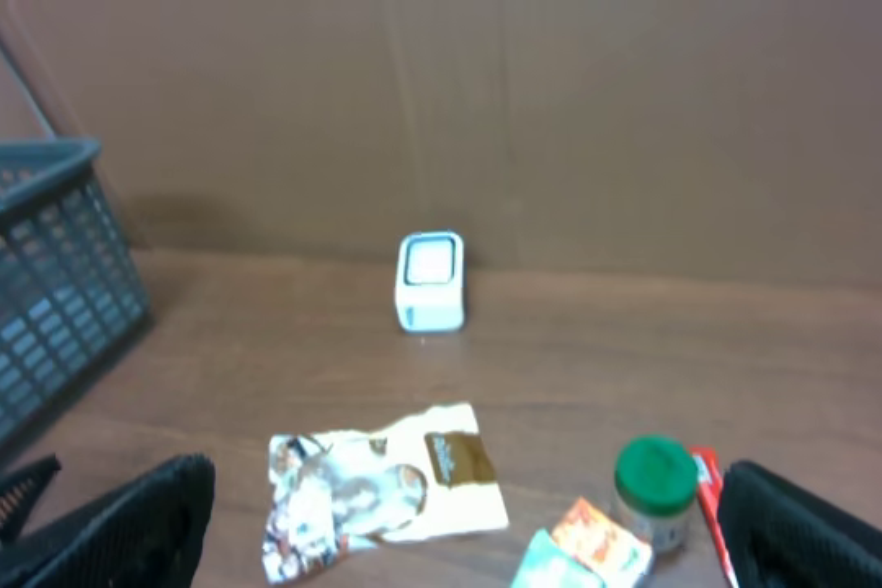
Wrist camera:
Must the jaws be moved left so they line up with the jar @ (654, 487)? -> No.
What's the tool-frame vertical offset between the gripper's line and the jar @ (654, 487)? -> 0.250 m down.
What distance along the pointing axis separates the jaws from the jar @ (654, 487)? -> About 0.252 m.
